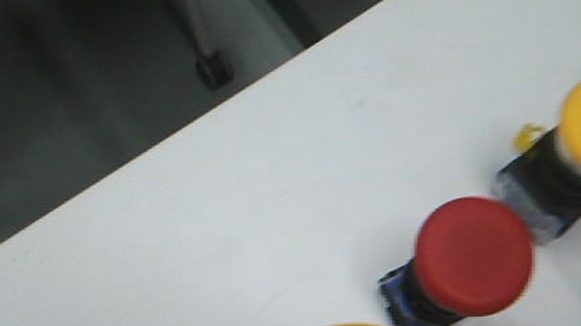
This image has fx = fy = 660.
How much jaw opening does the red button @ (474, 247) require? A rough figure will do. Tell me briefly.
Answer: I'd say 37 mm.
